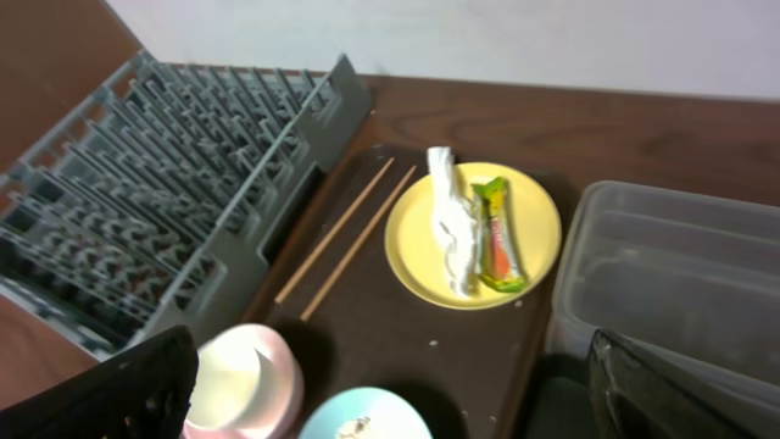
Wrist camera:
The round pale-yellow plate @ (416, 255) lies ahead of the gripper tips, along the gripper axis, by 31.8cm.
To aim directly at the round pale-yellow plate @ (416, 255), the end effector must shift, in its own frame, down.
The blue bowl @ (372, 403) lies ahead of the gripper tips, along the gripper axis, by 17.2cm.
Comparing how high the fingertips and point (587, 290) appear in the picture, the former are lower.
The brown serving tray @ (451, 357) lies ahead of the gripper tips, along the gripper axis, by 21.8cm.
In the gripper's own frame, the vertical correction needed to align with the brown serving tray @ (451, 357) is 20.9cm down.
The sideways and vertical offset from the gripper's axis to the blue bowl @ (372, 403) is 1.3cm left and 21.6cm down.
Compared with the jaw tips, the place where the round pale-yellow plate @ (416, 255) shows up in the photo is higher.
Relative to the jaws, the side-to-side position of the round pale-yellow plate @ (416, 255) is 3.1cm right.
